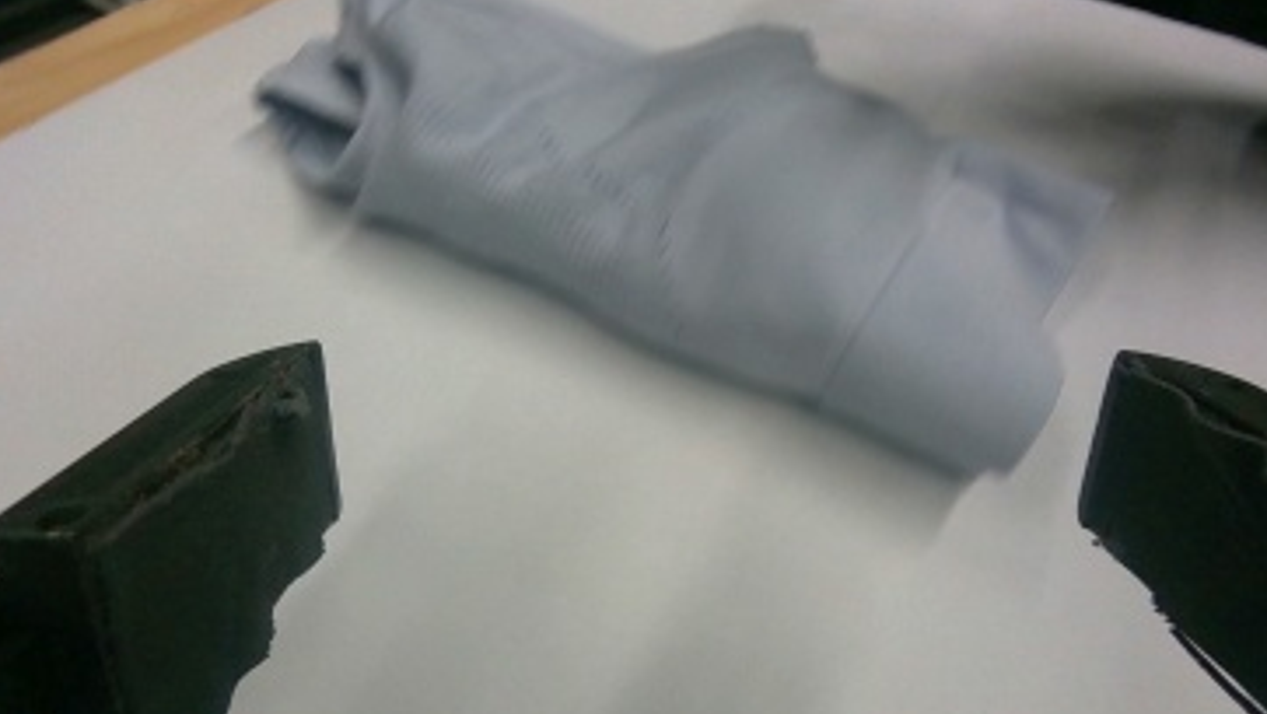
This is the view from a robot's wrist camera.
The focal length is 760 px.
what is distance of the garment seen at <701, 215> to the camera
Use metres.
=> 0.242 metres
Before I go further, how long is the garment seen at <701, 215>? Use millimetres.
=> 298 millimetres
